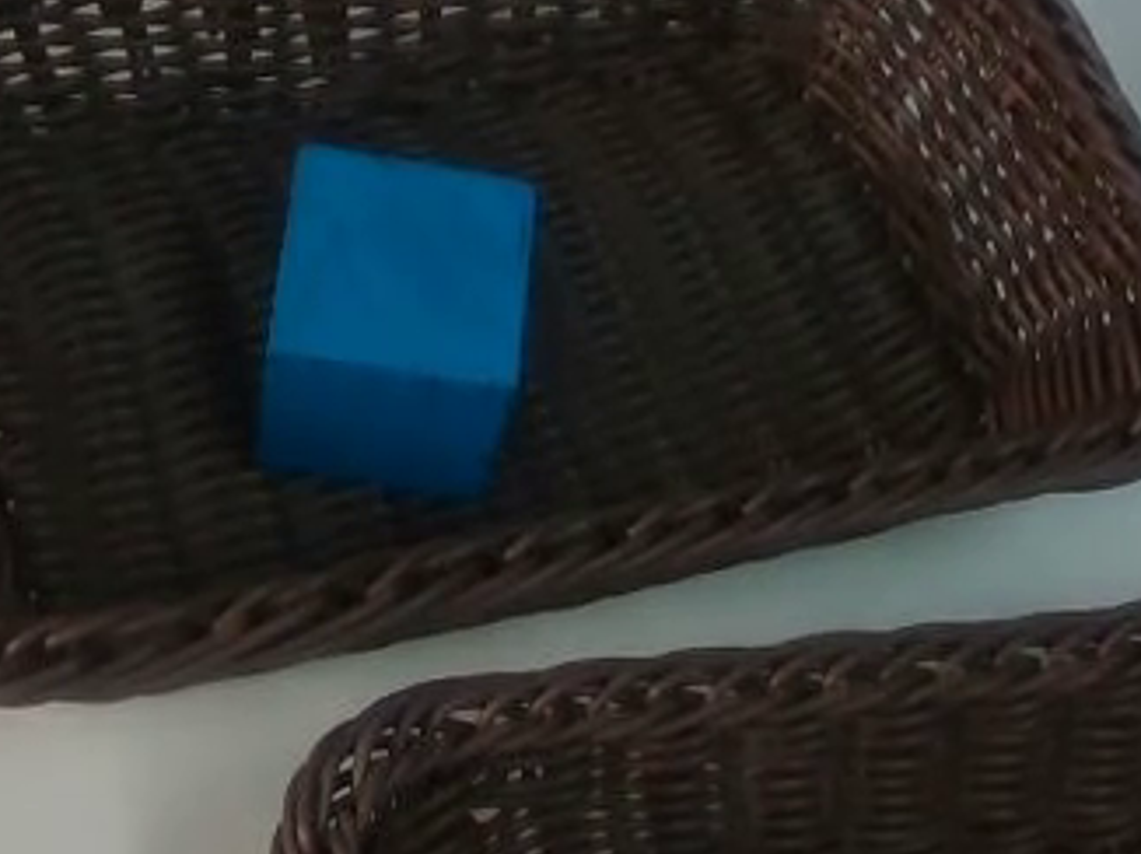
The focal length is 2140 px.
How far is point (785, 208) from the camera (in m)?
0.52
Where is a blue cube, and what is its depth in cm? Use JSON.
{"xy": [397, 316], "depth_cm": 41.9}
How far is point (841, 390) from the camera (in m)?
0.50
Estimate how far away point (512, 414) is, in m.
0.48
